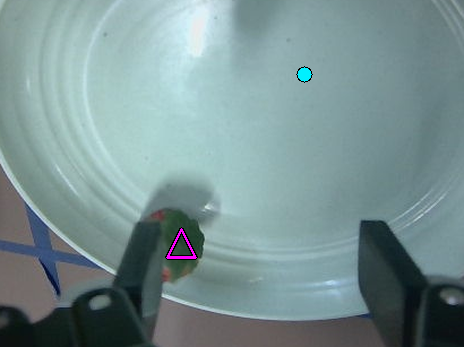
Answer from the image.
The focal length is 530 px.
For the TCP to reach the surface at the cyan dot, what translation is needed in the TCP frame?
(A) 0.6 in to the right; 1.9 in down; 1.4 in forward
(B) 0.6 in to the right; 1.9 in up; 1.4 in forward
B
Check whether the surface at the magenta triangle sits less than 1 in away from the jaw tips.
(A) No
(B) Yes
A
